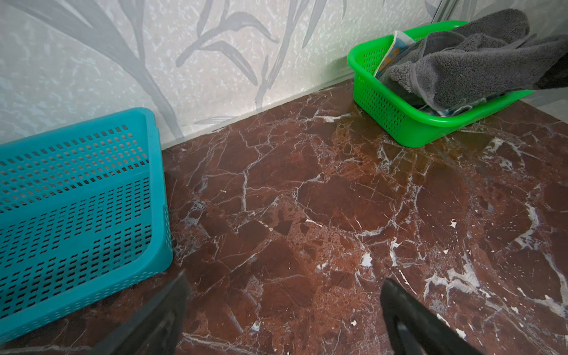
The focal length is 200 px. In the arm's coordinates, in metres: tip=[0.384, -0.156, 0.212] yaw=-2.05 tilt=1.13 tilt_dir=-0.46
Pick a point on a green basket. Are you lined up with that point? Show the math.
Green basket: at (393, 117)
Spot straight below the gripper: (287, 324)
Error right in the image ≈ 0.213 m
Error up in the image ≈ 0.299 m
Image right, in the arm's axes = (cos(yaw), sin(yaw)) = (cos(-2.05), sin(-2.05)) = (-0.461, -0.887)
Image up, in the arm's axes = (-sin(yaw), cos(yaw)) = (0.887, -0.461)
Move = error right * image right + error up * image up = 0.213 * (-0.461, -0.887) + 0.299 * (0.887, -0.461) = (0.167, -0.327) m
Target = tip + move = (0.384, -0.156) + (0.167, -0.327) = (0.551, -0.483) m
Length of the move = sqrt(0.167^2 + (-0.327)^2) = 0.367 m
Lined up (within 0.02 m)? 0.367 >= 0.02, so no
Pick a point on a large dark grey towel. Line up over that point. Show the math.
Large dark grey towel: at (461, 67)
Spot straight below the gripper: (287, 324)
Error right in the image ≈ 0.264 m
Error up in the image ≈ 0.276 m
Image right, in the arm's axes = (cos(yaw), sin(yaw)) = (cos(-2.05), sin(-2.05)) = (-0.461, -0.887)
Image up, in the arm's axes = (-sin(yaw), cos(yaw)) = (0.887, -0.461)
Move = error right * image right + error up * image up = 0.264 * (-0.461, -0.887) + 0.276 * (0.887, -0.461) = (0.123, -0.361) m
Target = tip + move = (0.384, -0.156) + (0.123, -0.361) = (0.507, -0.517) m
Length of the move = sqrt(0.123^2 + (-0.361)^2) = 0.381 m
Lined up before the move (within 0.02 m)? 0.381 >= 0.02, so no
